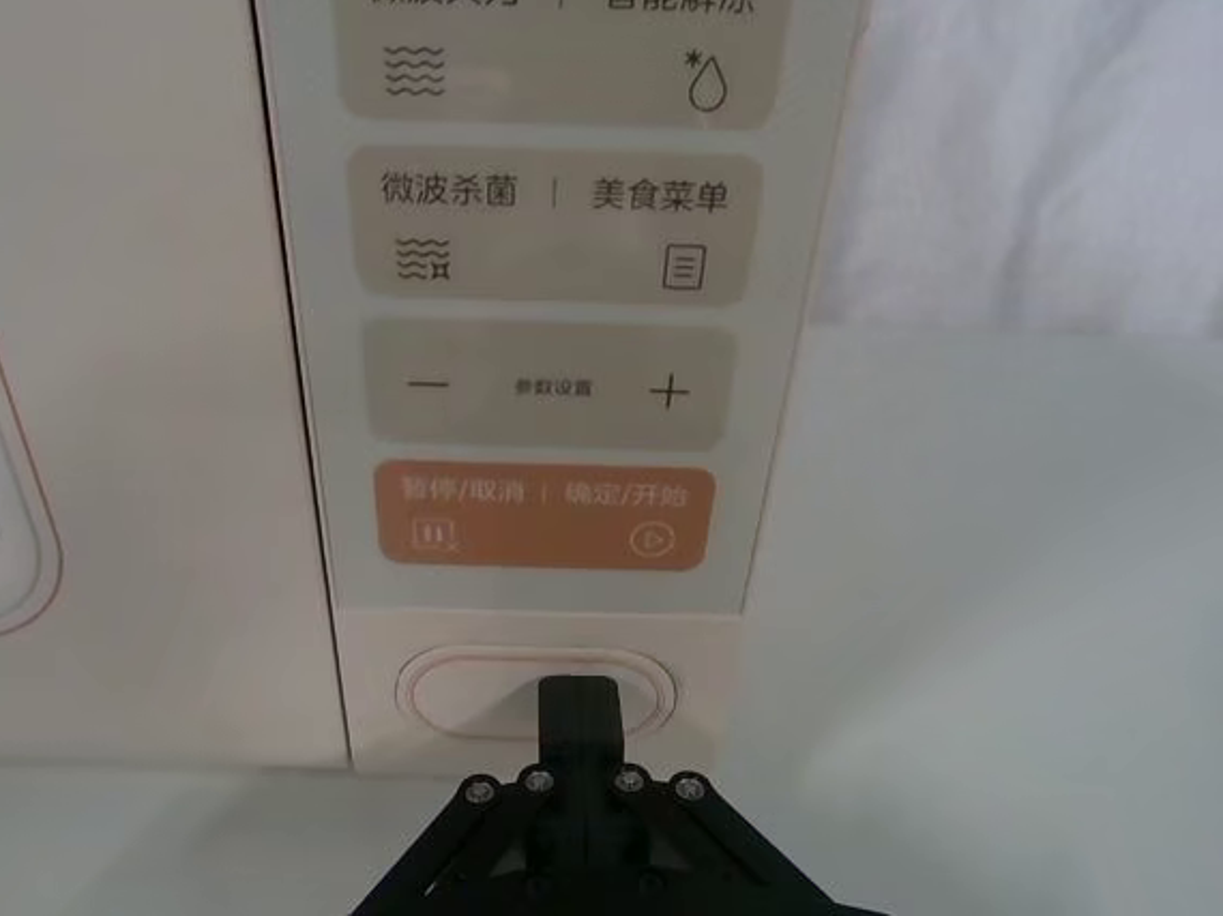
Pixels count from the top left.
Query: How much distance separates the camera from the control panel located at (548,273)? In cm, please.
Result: 12.6 cm
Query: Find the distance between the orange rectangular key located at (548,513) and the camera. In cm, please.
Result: 14.9 cm
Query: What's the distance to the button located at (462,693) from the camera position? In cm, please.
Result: 17.3 cm
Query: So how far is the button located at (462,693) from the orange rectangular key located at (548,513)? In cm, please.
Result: 5.0 cm
